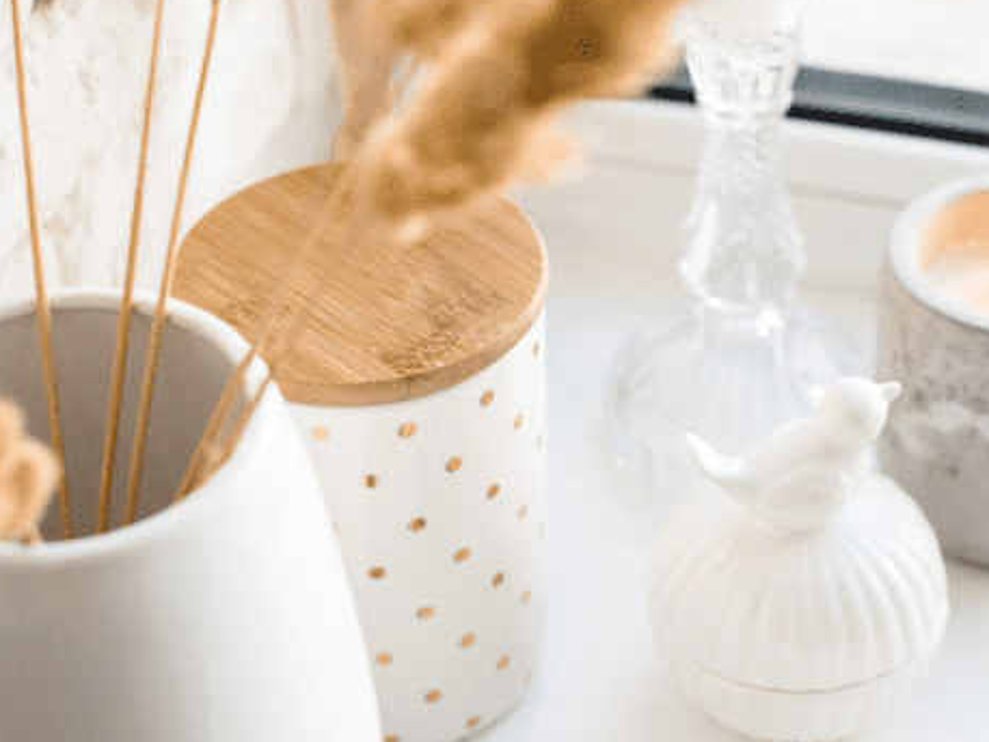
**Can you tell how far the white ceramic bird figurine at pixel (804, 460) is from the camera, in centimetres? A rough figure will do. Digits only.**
64

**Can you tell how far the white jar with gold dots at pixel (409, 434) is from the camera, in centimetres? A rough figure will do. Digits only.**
63

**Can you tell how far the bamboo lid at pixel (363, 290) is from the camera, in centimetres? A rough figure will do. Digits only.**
64

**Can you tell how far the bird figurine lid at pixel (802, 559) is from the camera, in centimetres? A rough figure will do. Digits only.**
66

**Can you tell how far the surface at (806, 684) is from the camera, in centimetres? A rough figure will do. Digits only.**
67

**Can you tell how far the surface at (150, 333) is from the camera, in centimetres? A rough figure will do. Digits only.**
55

